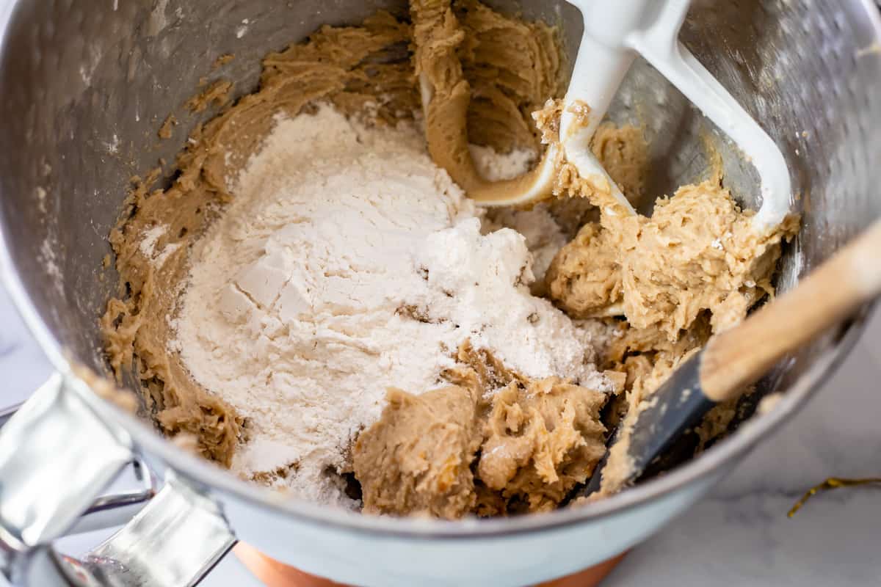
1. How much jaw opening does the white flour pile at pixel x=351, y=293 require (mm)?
113
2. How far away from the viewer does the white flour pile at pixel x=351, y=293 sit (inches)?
13.5
